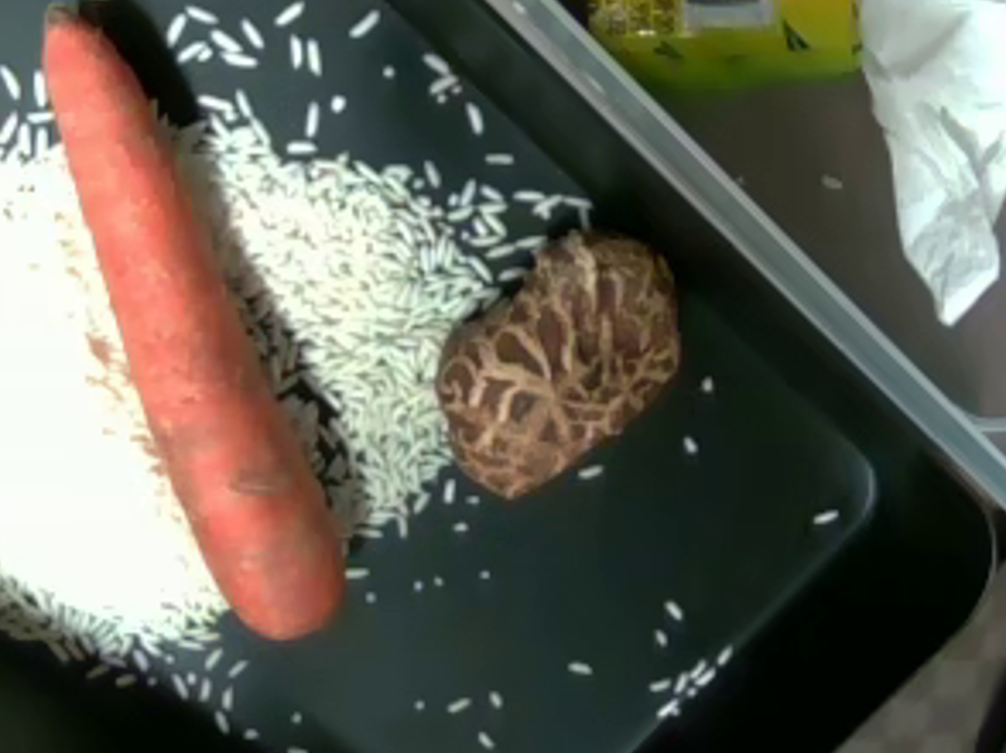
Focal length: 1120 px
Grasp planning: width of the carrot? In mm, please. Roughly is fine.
23 millimetres.
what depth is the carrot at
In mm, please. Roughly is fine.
226 millimetres.
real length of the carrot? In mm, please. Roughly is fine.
132 millimetres.
